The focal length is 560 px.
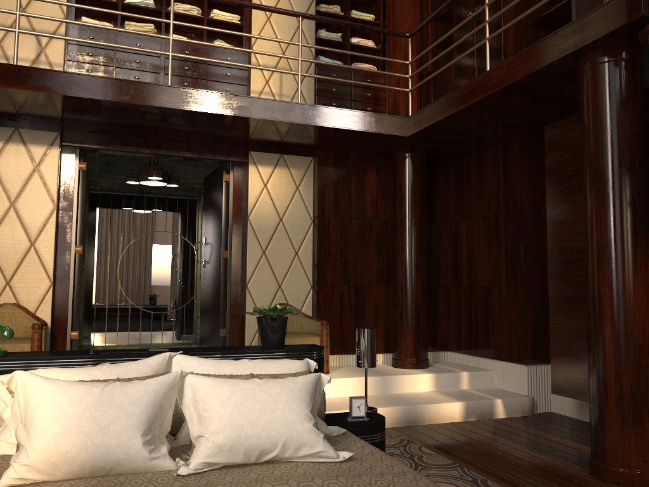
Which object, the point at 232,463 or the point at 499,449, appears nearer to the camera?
the point at 232,463

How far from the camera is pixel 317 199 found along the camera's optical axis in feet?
16.4

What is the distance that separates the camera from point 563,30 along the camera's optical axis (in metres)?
3.04

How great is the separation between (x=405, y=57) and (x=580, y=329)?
10.8 ft

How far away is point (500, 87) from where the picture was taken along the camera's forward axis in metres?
3.52

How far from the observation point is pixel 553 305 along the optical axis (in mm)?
3685

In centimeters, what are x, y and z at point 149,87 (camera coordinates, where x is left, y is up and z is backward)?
(122, 109, -391)

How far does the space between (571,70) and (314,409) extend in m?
2.47

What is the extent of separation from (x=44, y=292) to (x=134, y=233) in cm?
215

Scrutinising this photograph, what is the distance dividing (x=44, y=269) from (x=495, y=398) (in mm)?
3549

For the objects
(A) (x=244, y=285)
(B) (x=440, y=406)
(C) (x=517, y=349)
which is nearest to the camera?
(B) (x=440, y=406)

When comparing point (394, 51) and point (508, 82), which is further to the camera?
point (394, 51)

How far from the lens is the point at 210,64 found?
490 centimetres

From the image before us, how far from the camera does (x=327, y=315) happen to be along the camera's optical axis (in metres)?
4.94

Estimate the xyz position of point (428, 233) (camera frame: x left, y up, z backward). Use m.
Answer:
(-1.00, 0.10, -5.36)

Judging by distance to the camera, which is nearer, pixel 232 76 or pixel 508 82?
pixel 508 82

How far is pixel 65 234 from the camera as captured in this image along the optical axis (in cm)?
445

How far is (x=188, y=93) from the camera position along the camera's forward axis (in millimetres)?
4002

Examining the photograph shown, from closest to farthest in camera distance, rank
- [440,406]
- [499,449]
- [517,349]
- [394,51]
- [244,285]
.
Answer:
[499,449]
[440,406]
[517,349]
[244,285]
[394,51]

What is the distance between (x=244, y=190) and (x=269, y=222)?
377 mm

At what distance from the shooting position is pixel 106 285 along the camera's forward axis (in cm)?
619

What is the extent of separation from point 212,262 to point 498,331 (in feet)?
8.50

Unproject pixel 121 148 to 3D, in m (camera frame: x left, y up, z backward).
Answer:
(1.67, 0.78, -4.62)
